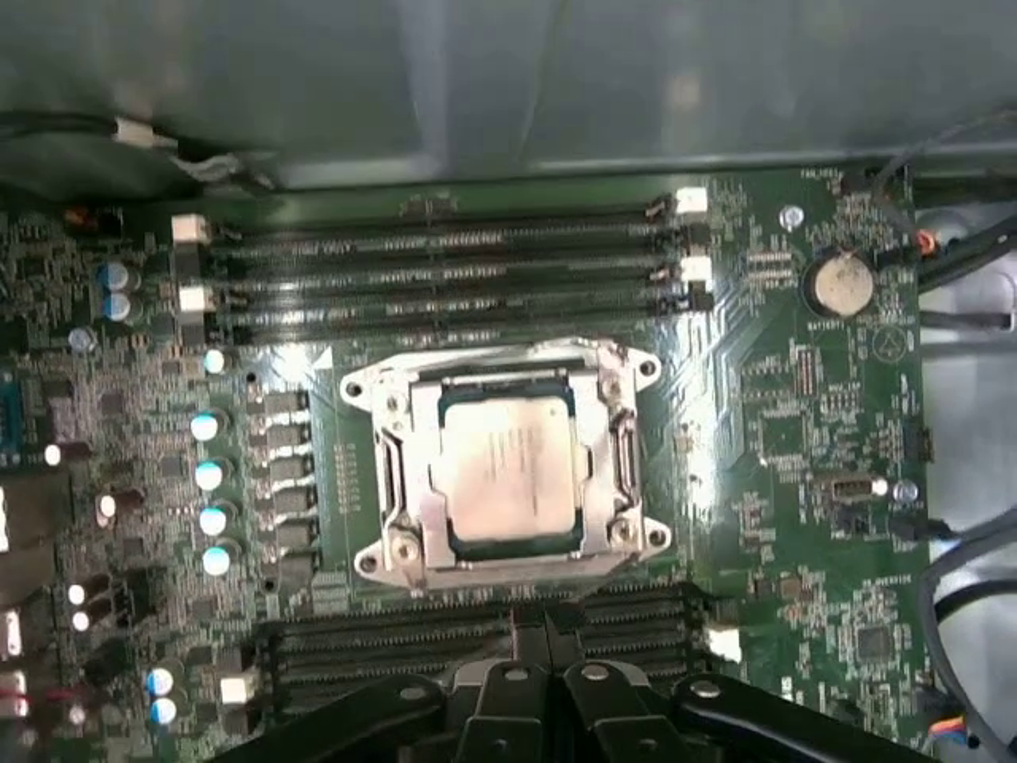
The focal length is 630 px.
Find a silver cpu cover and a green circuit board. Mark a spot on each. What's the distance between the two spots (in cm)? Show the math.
Silver cpu cover: at (506, 445), depth ≈ 19.5 cm
Green circuit board: at (782, 404), depth ≈ 21.0 cm
Gap in the image plane ≈ 9.3 cm
Depth gap = 21.0 − 19.5 = 1.5 cm
Straight-line distance = √(gap in the image plane² + depth gap²) = √(9.3² + 1.5²) = 9.4 cm
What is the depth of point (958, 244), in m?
0.222
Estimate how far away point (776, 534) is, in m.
0.211
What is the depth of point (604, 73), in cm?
13.6
